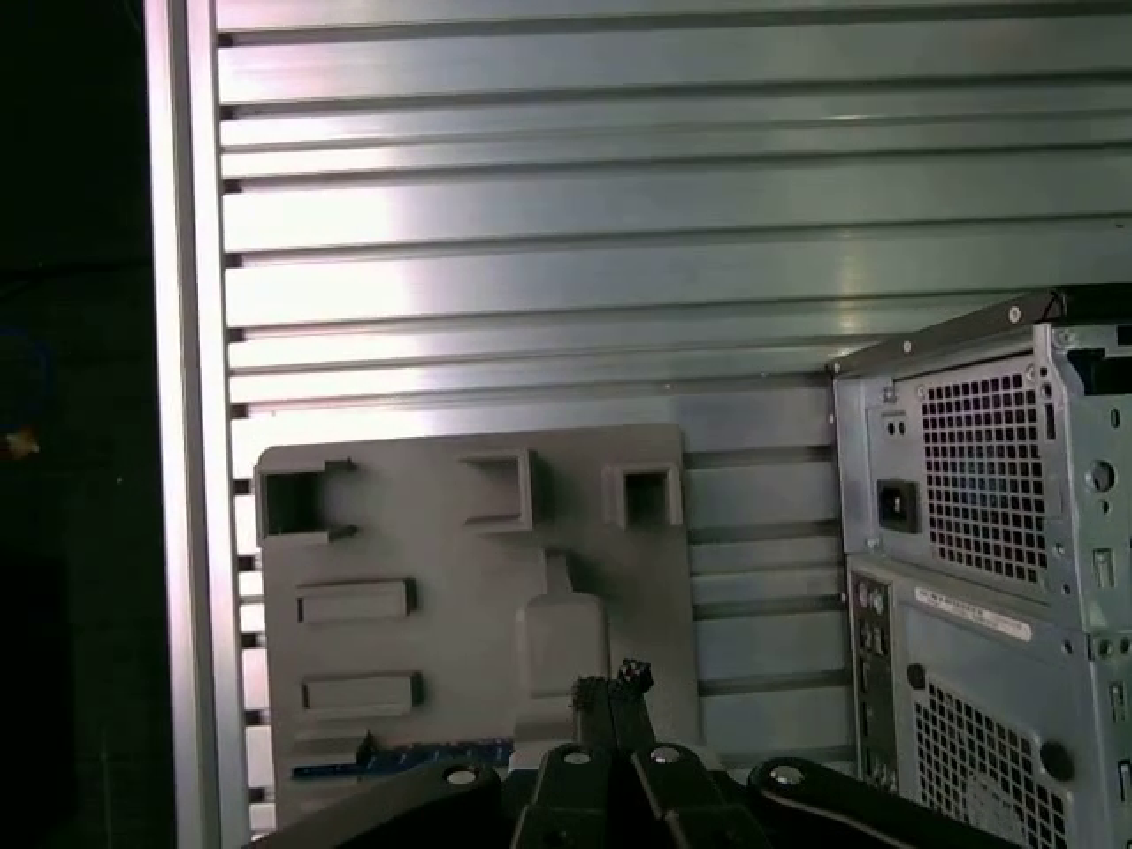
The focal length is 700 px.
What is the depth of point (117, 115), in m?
1.18
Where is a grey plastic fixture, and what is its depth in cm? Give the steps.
Pixel: (462, 604)
Opposite edges: (266, 637), (693, 608)
Span in pixels = √((693 - 266)² + (637 - 608)²) = 428 px
Actual span ≈ 21.9 cm
Depth = focal length · actual span / span in pixels = 700 · 21.9 / 428 = 35.8 cm
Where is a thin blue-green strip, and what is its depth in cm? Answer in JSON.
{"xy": [338, 766], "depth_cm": 33.0}
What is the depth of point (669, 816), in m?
0.09
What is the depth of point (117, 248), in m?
1.17
